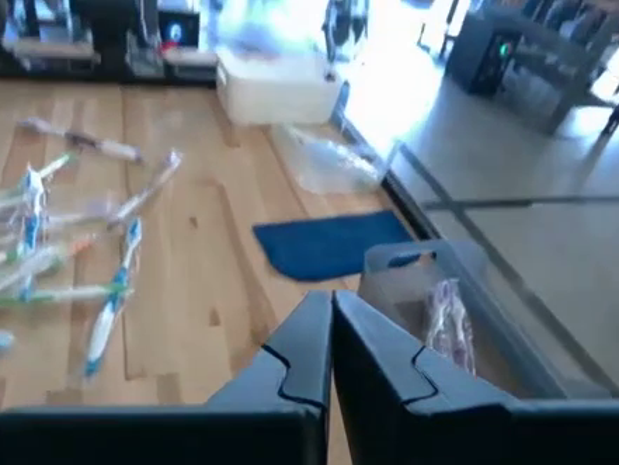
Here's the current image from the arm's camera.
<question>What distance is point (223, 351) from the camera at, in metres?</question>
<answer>0.408 metres.</answer>
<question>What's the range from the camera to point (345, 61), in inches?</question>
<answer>140.1 inches.</answer>
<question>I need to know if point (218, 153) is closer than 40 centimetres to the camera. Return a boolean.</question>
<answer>False</answer>
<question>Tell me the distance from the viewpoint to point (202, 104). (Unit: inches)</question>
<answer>30.2 inches.</answer>
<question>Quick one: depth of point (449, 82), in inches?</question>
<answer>145.1 inches.</answer>
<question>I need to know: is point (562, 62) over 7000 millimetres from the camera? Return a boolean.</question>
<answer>False</answer>
